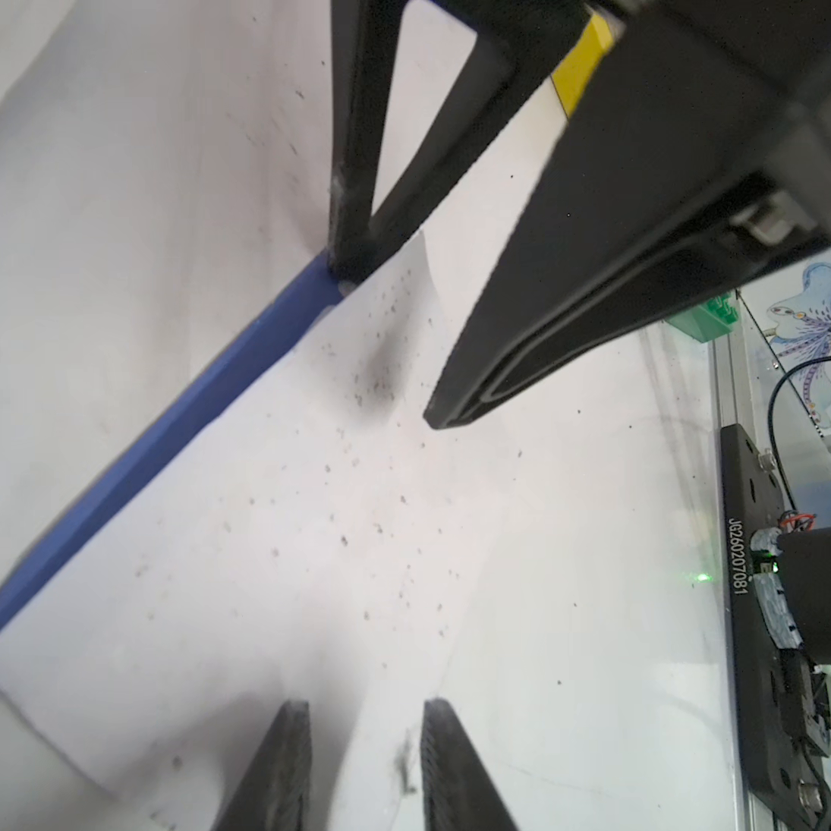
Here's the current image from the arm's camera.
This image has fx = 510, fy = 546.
the letter paper @ (278,514) vertical alignment error from the tool axis, hand camera = 2.6 centimetres up
the letter paper @ (278,514) depth along approach from the gripper tips = 3.0 centimetres
left or right from the fingertips to the letter paper @ (278,514) = left
